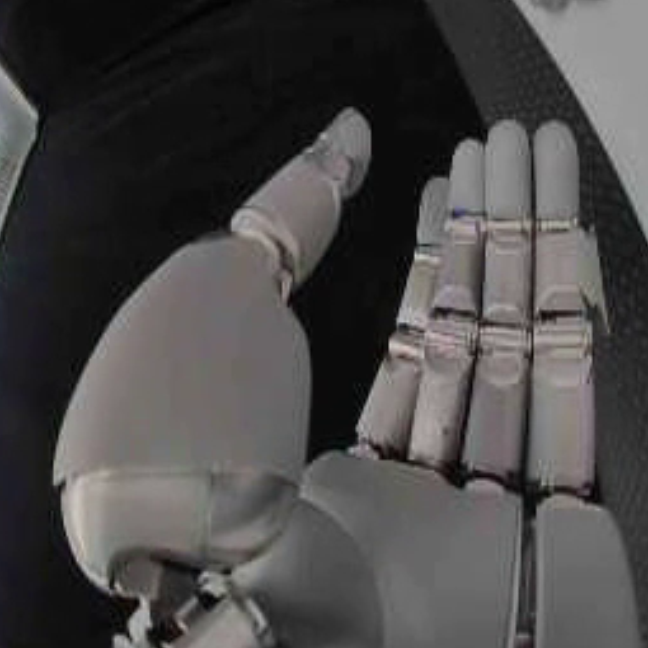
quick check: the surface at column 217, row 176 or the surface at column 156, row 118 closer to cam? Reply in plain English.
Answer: The nearer to the camera, of the surface at column 217, row 176 and the surface at column 156, row 118, is the surface at column 217, row 176.
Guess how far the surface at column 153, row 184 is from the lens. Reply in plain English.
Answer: The camera sees the surface at column 153, row 184 at a depth of 95.6 cm.
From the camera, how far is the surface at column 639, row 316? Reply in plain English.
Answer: Along the camera's viewing axis, the surface at column 639, row 316 is 15.8 cm out.
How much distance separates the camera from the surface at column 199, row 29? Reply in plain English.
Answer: Looking through the camera, the surface at column 199, row 29 is about 111.4 cm away.
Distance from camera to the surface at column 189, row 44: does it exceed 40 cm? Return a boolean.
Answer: True
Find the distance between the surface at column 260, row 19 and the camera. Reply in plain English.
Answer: The estimated depth of the surface at column 260, row 19 from the camera is 101.5 cm.
